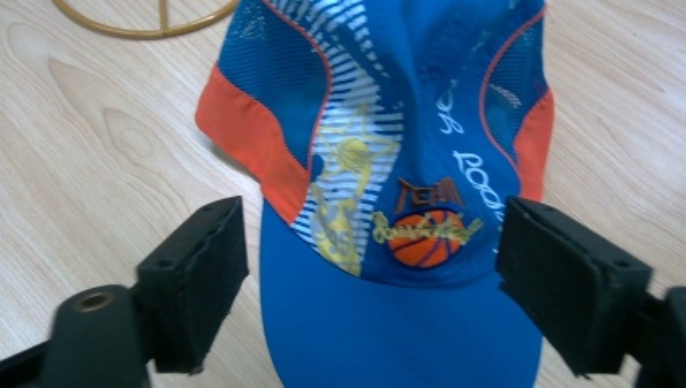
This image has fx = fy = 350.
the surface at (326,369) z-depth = 0.17 m
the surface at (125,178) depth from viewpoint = 0.20 m
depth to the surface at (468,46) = 0.14 m
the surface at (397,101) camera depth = 0.13 m
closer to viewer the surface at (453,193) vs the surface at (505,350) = The surface at (453,193)
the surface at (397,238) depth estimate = 0.14 m
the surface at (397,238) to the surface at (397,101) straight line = 0.05 m
